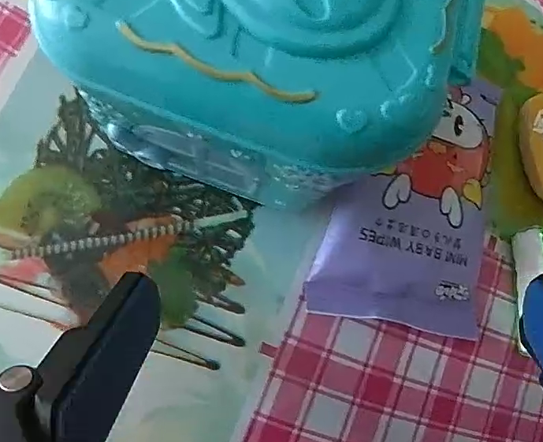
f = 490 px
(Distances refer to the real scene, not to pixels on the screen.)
[INFO] distance from the spot at pixel (209, 304) to the spot at pixel (405, 125): 0.092m.
[INFO] distance from the spot at pixel (271, 297) to the spot at pixel (446, 147): 0.075m.
[INFO] distance from the spot at pixel (173, 3) to the spot at pixel (470, 267): 0.126m.
[INFO] depth reading for the spot at pixel (470, 267): 0.152m.
[INFO] the spot at pixel (271, 297) depth from viewpoint: 0.150m.
